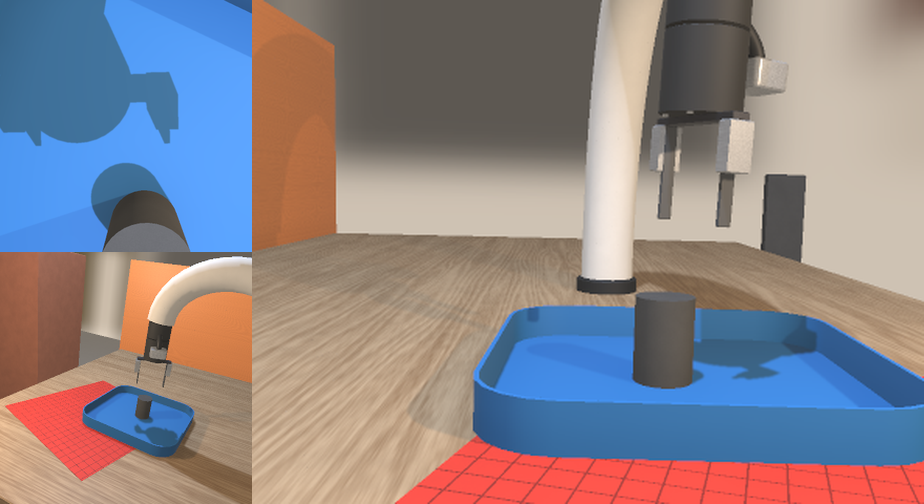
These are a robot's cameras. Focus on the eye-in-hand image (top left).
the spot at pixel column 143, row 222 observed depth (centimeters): 16.5
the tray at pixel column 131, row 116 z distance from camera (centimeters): 23.0
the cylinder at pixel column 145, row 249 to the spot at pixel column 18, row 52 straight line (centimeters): 15.4
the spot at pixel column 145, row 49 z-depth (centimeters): 22.7
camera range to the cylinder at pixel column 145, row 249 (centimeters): 16.5
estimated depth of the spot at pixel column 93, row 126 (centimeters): 23.1
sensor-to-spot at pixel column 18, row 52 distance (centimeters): 23.1
